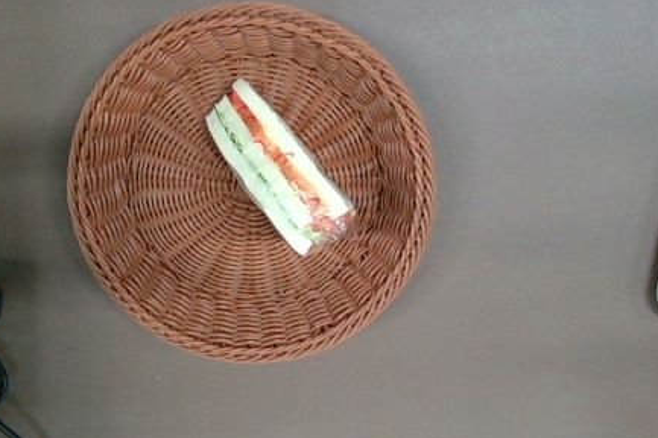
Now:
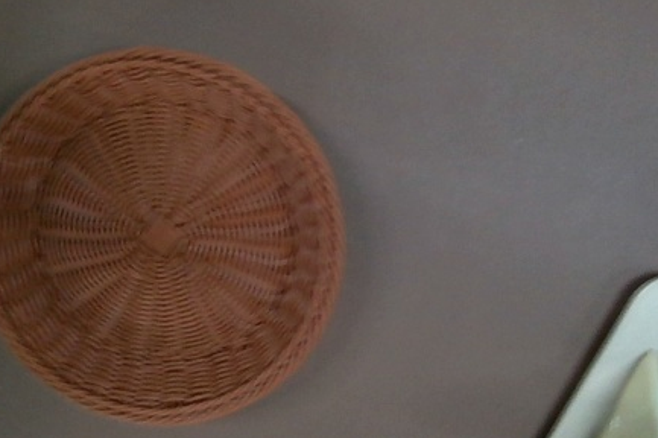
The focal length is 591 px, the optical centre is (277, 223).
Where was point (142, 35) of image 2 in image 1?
[158, 10]
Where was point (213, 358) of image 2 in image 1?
[340, 276]
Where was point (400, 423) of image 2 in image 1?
[529, 269]
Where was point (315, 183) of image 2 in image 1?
[375, 79]
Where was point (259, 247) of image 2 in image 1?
[342, 160]
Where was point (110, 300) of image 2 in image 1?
[227, 262]
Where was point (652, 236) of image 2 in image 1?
out of view
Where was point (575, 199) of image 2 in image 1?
out of view
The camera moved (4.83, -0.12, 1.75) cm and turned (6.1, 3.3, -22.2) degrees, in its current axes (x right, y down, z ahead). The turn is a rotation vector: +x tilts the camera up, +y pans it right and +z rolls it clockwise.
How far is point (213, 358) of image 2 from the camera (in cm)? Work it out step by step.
Match in image 1: (340, 276)
Lens distortion: small
Without the rotation = (340, 276) rotated by (-6.1, -3.3, 22.2) degrees = (270, 352)
Parallax in x = 270 − 213 = 57 px
Pixels from centre = 270 − 277 = -7 px
Depth = (focal length × move right − pixels from centre × move ahead) / parallax = (591 × 4.83 − (-7) × 1.75) / 57 = (2854.53 − (-12.25)) / 57 = 2866.78 / 57 = 50.3 cm
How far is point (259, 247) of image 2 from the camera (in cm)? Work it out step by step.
Match in image 1: (342, 160)
Lens distortion: small
Without the rotation = (342, 160) rotated by (-6.1, -3.3, 22.2) degrees = (315, 244)
Parallax in x = 315 − 259 = 56 px
Pixels from centre = 315 − 277 = 38 px
Depth = (focal length × move right − pixels from centre × move ahead) / parallax = (591 × 4.83 − 38 × 1.75) / 56 = (2854.53 − 66.5) / 56 = 2788.03 / 56 = 49.8 cm
